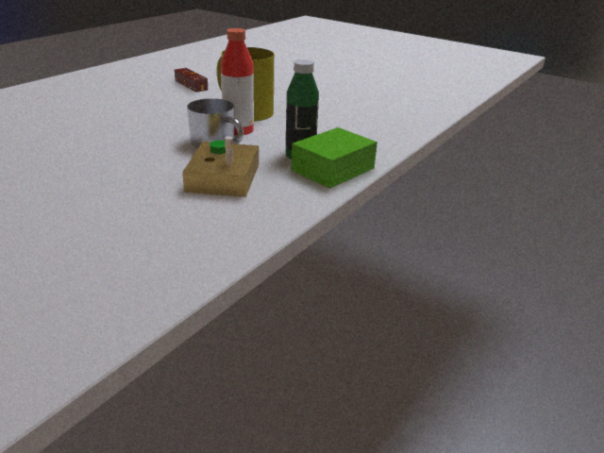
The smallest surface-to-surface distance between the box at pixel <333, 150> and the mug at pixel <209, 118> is 94 mm.
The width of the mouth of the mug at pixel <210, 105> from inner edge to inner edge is 74 mm.
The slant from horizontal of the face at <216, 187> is 90°.
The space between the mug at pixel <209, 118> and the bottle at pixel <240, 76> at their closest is 6 mm.
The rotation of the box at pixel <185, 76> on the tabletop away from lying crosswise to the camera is 52°.
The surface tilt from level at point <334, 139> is 0°.
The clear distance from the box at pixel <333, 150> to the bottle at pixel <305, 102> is 9 mm.
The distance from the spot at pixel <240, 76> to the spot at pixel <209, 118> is 94 mm.
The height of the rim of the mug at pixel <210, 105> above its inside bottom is 58 mm.
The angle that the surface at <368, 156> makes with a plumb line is 0°.
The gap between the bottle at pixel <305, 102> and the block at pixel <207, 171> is 52 mm.
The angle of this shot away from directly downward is 59°.
